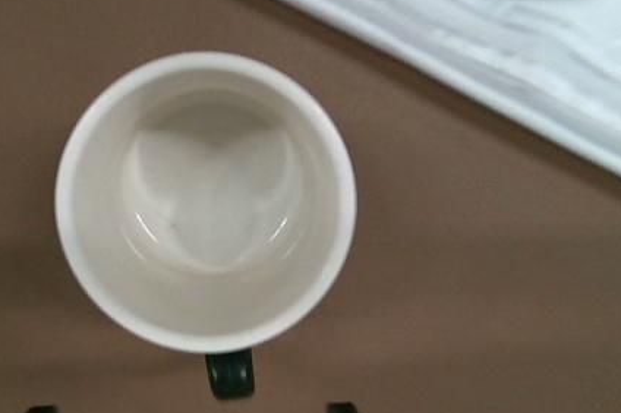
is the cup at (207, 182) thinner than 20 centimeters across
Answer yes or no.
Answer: yes
